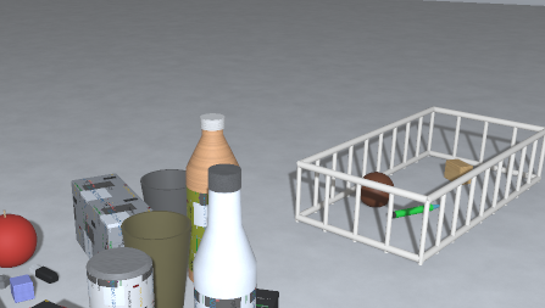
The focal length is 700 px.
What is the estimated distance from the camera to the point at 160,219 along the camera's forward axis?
2.713 ft

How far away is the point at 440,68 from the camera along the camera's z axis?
2.150m

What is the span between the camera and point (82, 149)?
4.548 ft

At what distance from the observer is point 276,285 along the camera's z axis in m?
0.888

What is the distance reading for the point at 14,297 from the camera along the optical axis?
2.706ft

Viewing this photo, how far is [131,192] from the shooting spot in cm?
92.3
